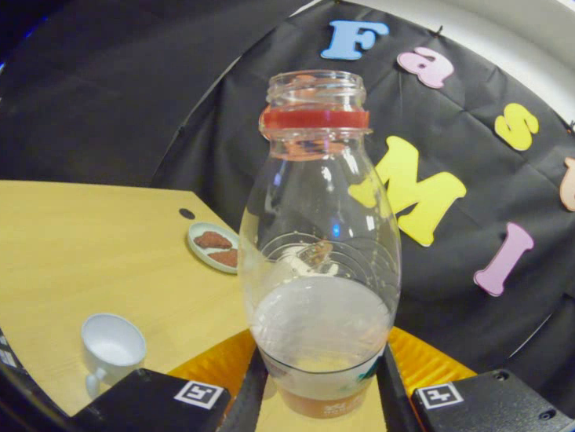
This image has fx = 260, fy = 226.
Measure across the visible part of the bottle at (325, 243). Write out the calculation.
Actual span ~ 5.7 cm
Edge pixels: (239, 243), (399, 243)
Span in the image = 399 - 239 = 160 px
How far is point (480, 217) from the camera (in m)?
0.80
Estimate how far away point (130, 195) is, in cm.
64.0
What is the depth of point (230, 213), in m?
0.92
